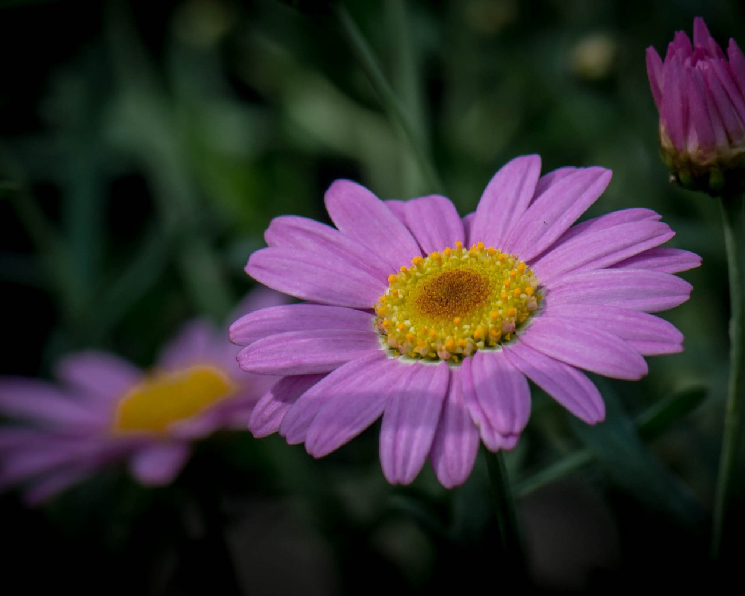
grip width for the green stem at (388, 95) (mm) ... 2
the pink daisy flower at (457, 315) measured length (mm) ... 46
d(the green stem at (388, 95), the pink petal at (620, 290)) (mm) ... 40
